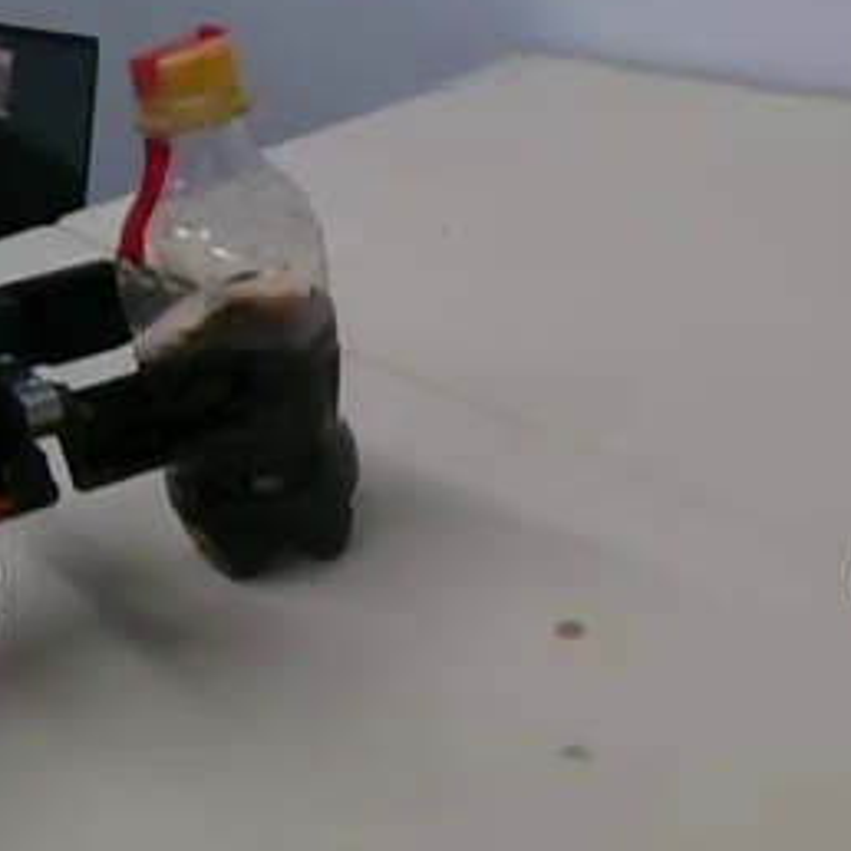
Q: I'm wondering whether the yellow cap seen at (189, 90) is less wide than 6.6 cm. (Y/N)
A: Y
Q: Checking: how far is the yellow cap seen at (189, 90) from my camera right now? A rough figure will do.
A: I'd estimate 35 cm.
